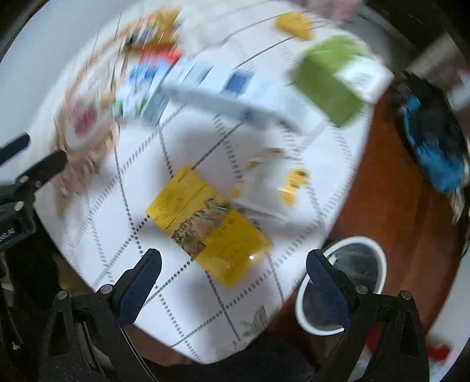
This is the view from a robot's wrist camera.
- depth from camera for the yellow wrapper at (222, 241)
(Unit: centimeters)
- around 16.1 cm
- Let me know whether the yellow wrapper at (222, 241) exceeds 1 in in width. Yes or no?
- yes
